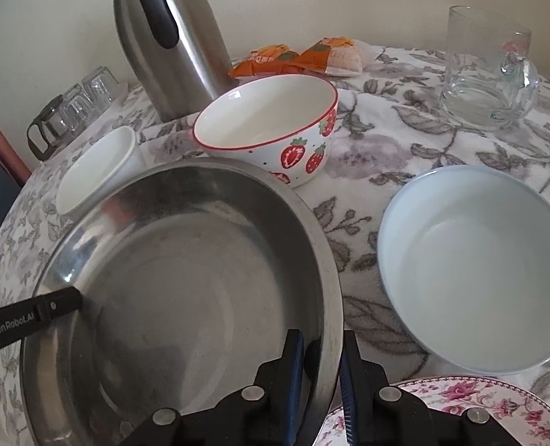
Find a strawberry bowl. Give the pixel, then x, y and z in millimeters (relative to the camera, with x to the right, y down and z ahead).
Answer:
(269, 128), at (-8, -95, 279)

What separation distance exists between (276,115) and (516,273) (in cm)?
23.8

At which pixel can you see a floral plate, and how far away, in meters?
(476,400), 0.095 meters

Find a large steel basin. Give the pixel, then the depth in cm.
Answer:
(179, 287), 17.4 cm

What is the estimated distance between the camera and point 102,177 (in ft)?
1.006

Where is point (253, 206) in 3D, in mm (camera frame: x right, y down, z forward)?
(-13, -10, 172)

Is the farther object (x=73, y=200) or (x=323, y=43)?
(x=323, y=43)

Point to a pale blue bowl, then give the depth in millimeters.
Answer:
(481, 269), 134 millimeters

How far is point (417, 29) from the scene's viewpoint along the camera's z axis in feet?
1.181

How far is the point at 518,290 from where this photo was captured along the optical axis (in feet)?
0.384

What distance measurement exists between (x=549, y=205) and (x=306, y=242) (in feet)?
0.457

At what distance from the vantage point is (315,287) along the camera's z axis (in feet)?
0.394

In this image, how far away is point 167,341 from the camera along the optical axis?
155 millimetres

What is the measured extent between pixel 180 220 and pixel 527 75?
291 mm

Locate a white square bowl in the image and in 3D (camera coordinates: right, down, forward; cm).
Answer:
[99, 165], at (-21.2, -7.5, 29.8)

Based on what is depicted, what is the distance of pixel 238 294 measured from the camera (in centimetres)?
15.9

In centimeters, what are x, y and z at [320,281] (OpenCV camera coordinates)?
(1.9, 2.4, 11.6)

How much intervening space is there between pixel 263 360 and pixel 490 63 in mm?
281

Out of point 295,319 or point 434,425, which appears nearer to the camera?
point 434,425

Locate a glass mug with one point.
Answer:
(488, 70)

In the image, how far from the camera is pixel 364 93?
0.273 meters

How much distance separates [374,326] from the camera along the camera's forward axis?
0.151m

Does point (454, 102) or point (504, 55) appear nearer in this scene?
point (504, 55)
